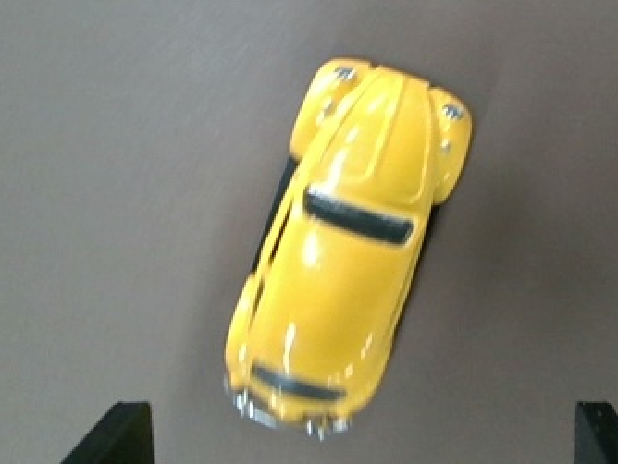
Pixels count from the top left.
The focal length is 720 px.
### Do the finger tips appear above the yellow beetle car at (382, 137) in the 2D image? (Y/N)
N.

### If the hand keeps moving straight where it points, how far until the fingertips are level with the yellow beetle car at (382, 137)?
Ignoring sideways offset, the yellow beetle car at (382, 137) is ahead of the fingertips along the gripper's pointing direction by 0.033 m.

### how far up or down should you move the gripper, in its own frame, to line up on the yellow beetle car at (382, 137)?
For the arm to point straight at the yellow beetle car at (382, 137), its up/down shift in the tool frame is 0.062 m up.

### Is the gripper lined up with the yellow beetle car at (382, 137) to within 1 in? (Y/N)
N

